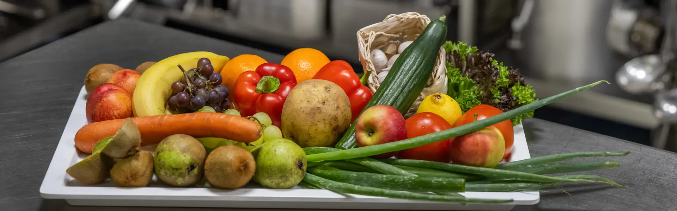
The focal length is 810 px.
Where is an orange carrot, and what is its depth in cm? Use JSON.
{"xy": [172, 127], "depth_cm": 96.6}
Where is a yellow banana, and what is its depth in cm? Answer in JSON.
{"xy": [164, 80], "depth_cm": 105.9}
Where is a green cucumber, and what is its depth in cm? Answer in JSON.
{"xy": [406, 75], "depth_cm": 103.6}
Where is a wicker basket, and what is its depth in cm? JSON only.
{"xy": [390, 46], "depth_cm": 117.0}
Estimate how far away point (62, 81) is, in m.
1.269
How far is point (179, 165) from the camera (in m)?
0.892
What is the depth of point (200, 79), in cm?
105.1
